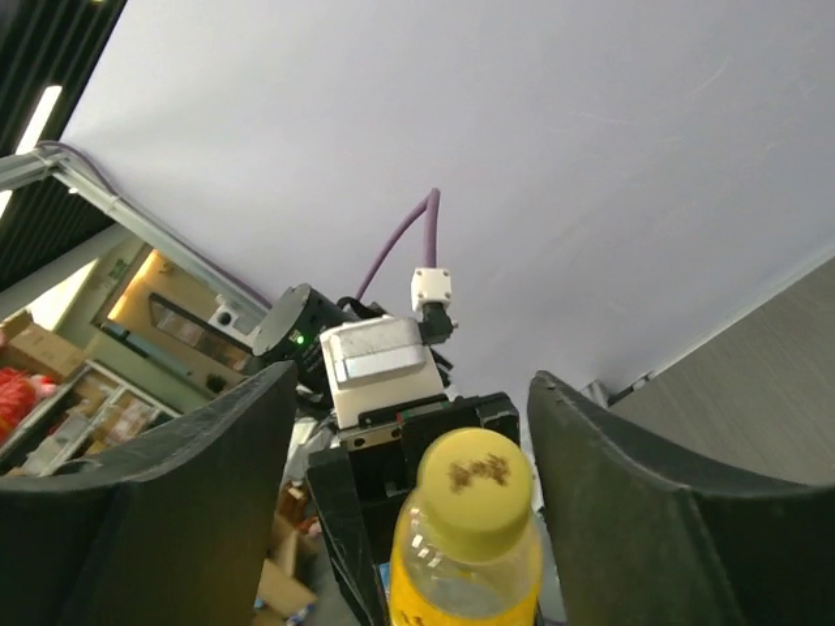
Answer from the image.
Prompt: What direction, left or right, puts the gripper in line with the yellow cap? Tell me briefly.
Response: Hmm, right.

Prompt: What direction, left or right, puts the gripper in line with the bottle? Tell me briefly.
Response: Hmm, right.

